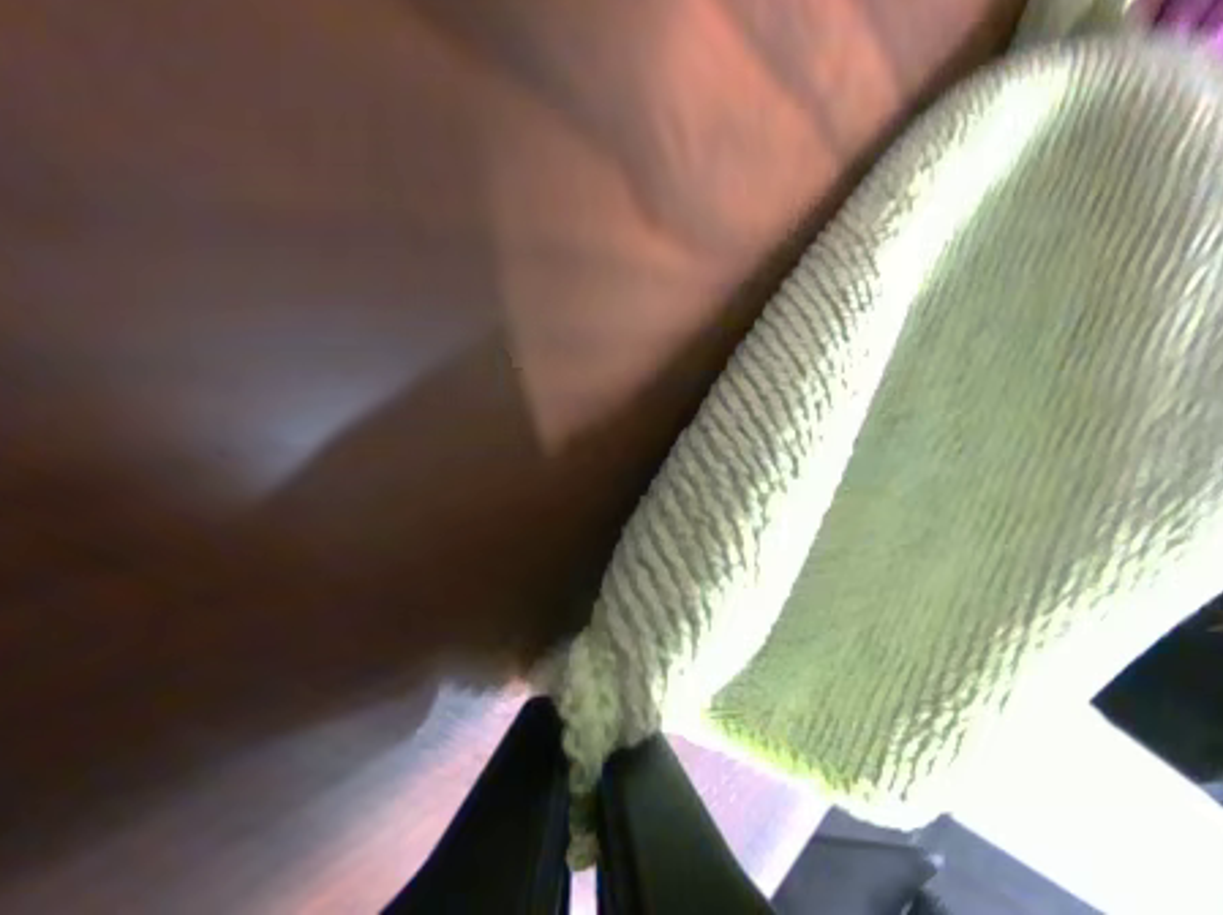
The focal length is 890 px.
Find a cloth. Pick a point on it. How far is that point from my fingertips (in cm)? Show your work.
Where the fingertips would meet: at (568, 739), depth ≈ 9.5 cm
Cloth: at (1079, 379), depth ≈ 13.4 cm
Ahead = object depth - fingertip depth = 13.4 - 9.5 = 3.9 cm
Right of the fingertips ≈ 7.8 cm
Down from the fingertips ≈ -4.1 cm
Distance = sqrt(ahead^2 + right^2 + down^2) = sqrt(3.9^2 + 7.8^2 + (-4.1)^2) = 9.6 cm
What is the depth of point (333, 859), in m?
0.09
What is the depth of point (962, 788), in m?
0.12
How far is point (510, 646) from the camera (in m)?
0.10
